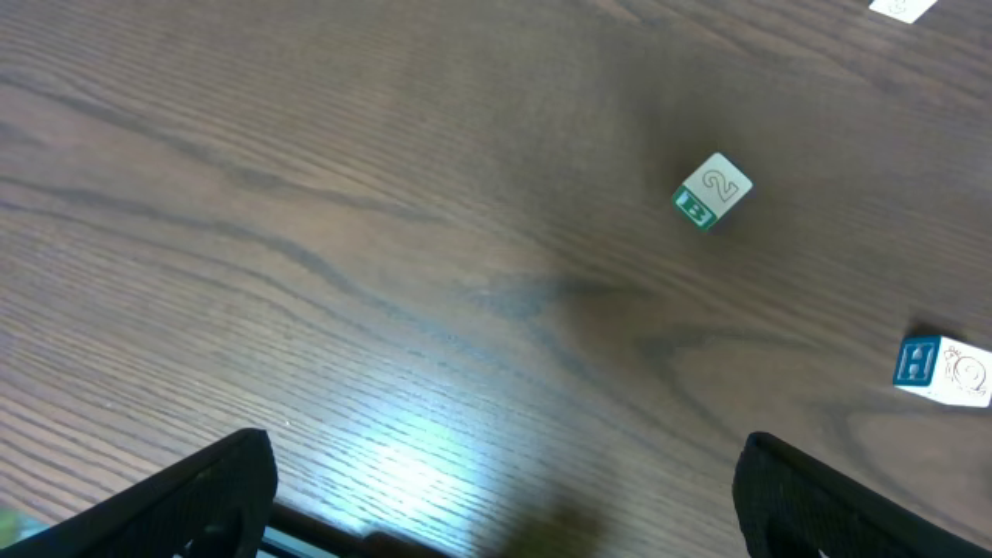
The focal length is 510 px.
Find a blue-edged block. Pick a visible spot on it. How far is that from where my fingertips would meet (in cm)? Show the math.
Where the fingertips would meet: pixel (494, 457), depth ~ 9.5 cm
Blue-edged block: pixel (943, 369), depth ~ 26.9 cm
Ahead = object depth - fingertip depth = 26.9 - 9.5 = 17.4 cm
Right of the fingertips ~ 24.1 cm
Down from the fingertips ~ 1.5 cm
Distance = sqrt(ahead**2 + right**2 + down**2) = sqrt(17.4**2 + 24.1**2 + 1.5**2) = 29.8 cm
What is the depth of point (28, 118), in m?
0.365
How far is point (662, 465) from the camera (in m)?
0.299
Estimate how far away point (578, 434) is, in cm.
30.5
